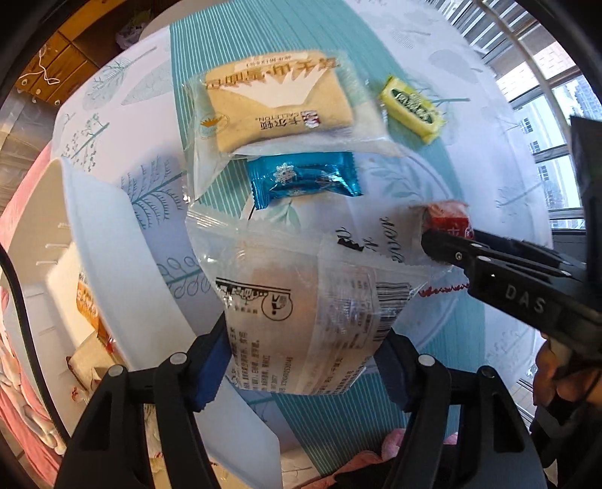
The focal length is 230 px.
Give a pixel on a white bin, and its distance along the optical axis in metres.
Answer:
(113, 263), 0.107 metres

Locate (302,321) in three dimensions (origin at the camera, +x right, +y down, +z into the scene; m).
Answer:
(0.001, 0.024, 0.080)

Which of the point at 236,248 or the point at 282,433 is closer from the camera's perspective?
the point at 236,248

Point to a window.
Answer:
(546, 113)

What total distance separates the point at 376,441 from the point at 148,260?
294 millimetres

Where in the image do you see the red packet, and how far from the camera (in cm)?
[448,218], 14.0 cm

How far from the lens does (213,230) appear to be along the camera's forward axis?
8.9 cm

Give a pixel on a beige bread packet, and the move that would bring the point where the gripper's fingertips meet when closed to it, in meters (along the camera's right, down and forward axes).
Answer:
(278, 102), offset (-0.014, -0.137, 0.000)

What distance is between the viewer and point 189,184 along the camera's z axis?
0.167m

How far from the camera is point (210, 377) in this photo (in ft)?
0.235

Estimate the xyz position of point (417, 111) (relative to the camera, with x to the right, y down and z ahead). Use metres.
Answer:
(0.102, -0.125, 0.153)

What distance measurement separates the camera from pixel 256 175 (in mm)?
156

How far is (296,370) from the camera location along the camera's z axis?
0.089 meters

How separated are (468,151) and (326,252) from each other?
0.710ft

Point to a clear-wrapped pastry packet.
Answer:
(301, 301)

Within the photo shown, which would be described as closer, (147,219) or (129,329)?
(129,329)

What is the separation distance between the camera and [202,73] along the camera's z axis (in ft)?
0.526

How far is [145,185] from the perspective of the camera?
165mm

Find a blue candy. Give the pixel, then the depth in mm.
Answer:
[305, 181], 151 mm

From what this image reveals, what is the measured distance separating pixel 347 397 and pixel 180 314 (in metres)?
0.164

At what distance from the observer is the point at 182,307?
0.562 ft

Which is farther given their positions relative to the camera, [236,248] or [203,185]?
[203,185]
